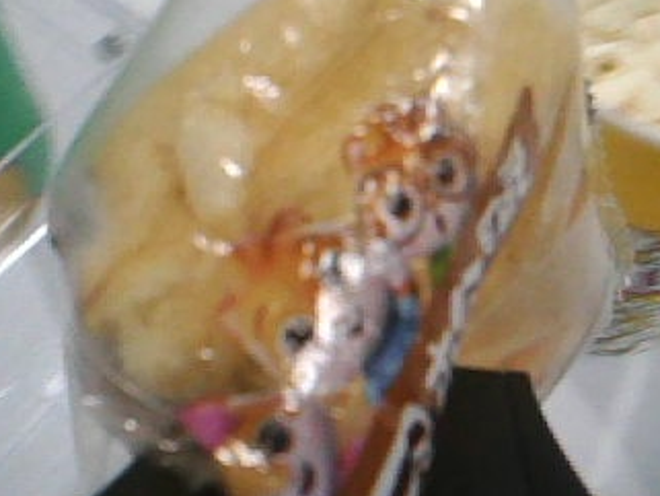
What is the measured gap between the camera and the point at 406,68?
0.107m

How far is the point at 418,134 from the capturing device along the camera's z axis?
101 mm

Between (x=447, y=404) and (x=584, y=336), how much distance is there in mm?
75

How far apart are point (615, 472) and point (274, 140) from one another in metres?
0.346

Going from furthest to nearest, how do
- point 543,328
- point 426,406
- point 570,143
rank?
point 543,328, point 570,143, point 426,406

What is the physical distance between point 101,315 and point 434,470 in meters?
0.035

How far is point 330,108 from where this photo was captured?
0.104 m

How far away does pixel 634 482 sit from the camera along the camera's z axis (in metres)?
0.408

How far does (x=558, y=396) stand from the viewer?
0.428 meters

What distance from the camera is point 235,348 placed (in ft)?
0.293

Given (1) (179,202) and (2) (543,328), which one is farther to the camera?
(2) (543,328)

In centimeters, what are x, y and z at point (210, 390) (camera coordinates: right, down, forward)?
(-1.0, 1.2, 8.9)

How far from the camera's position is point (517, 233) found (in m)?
0.130

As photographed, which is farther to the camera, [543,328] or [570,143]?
[543,328]

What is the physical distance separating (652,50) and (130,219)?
10.05 inches

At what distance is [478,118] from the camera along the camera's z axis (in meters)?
0.106

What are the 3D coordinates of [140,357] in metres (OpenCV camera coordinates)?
(-0.017, 0.010, 0.094)

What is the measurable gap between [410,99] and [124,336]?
3.7cm

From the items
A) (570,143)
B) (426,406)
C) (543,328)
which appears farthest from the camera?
(543,328)

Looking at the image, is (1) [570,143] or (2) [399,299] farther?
(1) [570,143]

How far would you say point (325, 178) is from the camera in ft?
0.319

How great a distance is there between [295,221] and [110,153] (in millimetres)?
29

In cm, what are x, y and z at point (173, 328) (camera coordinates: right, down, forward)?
(-1.4, 0.7, 9.3)
